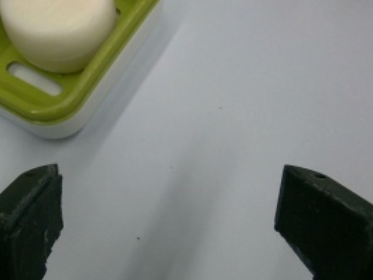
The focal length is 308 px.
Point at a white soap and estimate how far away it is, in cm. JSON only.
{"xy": [57, 26], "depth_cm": 16.7}
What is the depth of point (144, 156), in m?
0.190
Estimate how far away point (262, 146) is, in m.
0.192
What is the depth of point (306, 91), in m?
0.204
